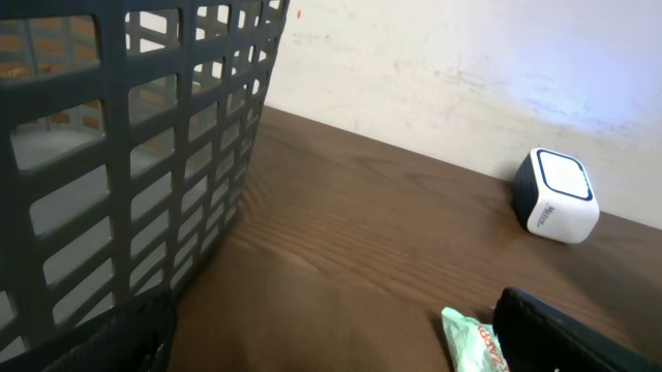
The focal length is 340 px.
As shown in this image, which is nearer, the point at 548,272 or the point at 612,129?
the point at 548,272

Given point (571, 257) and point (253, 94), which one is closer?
point (253, 94)

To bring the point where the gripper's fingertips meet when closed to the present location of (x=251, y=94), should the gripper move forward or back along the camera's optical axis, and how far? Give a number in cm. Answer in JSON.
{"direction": "forward", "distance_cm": 13.3}

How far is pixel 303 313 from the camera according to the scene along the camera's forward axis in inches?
11.13

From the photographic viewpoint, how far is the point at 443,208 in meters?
0.474

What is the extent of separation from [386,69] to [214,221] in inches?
15.96

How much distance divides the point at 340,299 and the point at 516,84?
1.457 ft

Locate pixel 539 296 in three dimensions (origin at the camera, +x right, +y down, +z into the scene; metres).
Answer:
(0.228, 0.122, 0.370)

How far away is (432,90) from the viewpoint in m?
0.556

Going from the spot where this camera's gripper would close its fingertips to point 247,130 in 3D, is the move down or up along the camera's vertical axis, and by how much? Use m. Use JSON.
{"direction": "up", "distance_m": 0.076}

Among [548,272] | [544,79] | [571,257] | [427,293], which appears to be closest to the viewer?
[427,293]

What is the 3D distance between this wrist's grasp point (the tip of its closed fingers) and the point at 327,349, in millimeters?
191

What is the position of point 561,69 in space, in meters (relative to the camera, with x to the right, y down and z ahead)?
(0.344, -0.177, 0.503)

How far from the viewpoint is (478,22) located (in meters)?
0.496

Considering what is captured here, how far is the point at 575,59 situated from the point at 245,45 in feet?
1.706

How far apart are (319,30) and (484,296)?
45.9cm

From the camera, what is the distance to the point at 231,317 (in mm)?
265

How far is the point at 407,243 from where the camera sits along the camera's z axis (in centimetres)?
39.2

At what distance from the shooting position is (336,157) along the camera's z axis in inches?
20.65

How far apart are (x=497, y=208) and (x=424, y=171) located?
124mm

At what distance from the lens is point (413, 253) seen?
14.96 inches

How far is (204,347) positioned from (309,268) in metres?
0.117

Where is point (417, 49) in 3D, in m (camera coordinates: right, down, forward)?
(0.133, -0.218, 0.530)

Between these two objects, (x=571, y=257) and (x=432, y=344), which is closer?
(x=432, y=344)

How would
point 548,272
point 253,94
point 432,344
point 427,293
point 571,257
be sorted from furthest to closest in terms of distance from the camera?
point 571,257
point 548,272
point 427,293
point 432,344
point 253,94

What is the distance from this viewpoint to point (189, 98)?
0.156 meters

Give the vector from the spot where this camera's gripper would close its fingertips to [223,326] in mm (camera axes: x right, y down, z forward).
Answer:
(-84, 74, 162)
